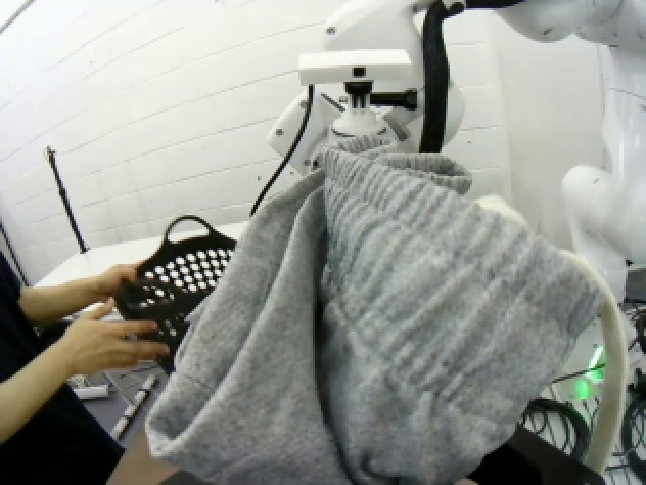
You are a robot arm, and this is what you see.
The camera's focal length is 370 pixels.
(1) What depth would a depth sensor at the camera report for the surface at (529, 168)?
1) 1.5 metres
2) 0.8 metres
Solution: 1
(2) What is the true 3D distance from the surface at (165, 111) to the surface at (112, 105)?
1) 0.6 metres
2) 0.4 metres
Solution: 2
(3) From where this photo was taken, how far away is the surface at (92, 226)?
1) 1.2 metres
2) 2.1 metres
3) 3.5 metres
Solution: 2
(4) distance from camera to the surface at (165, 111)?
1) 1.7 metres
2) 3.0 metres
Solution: 1
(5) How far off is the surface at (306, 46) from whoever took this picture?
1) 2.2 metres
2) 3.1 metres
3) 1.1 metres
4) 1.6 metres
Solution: 4
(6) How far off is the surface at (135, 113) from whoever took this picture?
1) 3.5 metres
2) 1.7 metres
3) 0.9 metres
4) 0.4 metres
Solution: 2
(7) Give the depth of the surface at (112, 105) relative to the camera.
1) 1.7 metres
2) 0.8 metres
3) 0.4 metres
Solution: 1
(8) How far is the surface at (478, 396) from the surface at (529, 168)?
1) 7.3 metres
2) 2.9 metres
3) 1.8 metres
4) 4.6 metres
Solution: 3
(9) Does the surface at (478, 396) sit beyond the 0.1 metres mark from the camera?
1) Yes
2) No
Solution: 2
